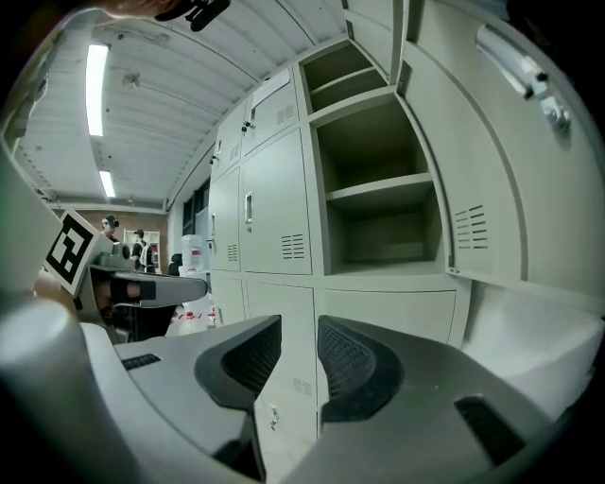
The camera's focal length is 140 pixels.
Prompt: Which is nearest the camera out of the surface at (x=285, y=204) and the surface at (x=220, y=171)?
Response: the surface at (x=285, y=204)

Prompt: The surface at (x=393, y=235) vs the surface at (x=378, y=200): how much deeper into the scene is the first?
Response: 17 centimetres

Prompt: Is the distance from the camera to the surface at (x=195, y=185) greater than the distance to the surface at (x=183, y=229)?
Response: no

